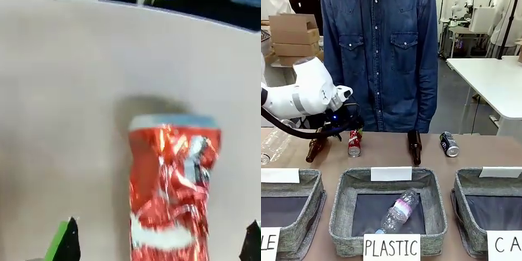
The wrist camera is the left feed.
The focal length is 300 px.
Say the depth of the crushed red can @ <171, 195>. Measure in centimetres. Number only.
13.8

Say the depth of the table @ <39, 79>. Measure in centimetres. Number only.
16.3

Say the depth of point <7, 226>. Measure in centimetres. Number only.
16.9

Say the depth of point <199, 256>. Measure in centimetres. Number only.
15.1

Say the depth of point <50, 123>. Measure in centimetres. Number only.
16.8

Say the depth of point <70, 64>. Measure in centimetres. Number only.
16.6

